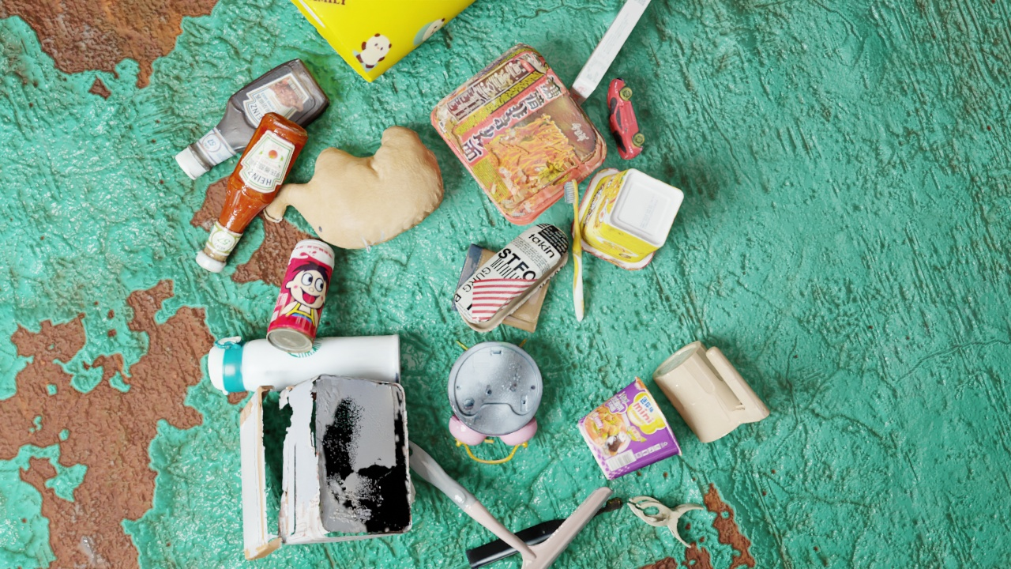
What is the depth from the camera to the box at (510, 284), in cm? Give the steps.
Edge pixels: (461, 318), (567, 236)
Actual span parallel to the image plane ≈ 16.6 cm
Span in the image = √((567 − 461)² + (318 − 236)²) = 134 px
Focal length ≈ 720 px
Depth = focal length × actual span / span in the image = 720 × 16.6 / 134 = 89.2 cm
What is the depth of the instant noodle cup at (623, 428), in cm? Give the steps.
Edge pixels: (636, 377), (680, 454)
Actual span parallel to the image plane ≈ 11.2 cm
Span in the image = √((680 − 636)² + (454 − 377)²) = 89 px
Depth = focal length × actual span / span in the image = 720 × 11.2 / 89 = 90.6 cm
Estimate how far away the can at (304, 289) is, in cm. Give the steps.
Edge pixels: (319, 240), (284, 351)
Actual span parallel to the image plane ≈ 14.0 cm
Span in the image = √((319 − 284)² + (351 − 240)²) = 116 px
Depth = focal length × actual span / span in the image = 720 × 14.0 / 116 = 86.9 cm
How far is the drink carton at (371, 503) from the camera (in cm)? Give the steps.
Edge pixels: (320, 499), (411, 499)
Actual span parallel to the image plane ≈ 11.3 cm
Span in the image = 411 − 320 = 91 px
Depth = focal length × actual span / span in the image = 720 × 11.3 / 91 = 89.4 cm
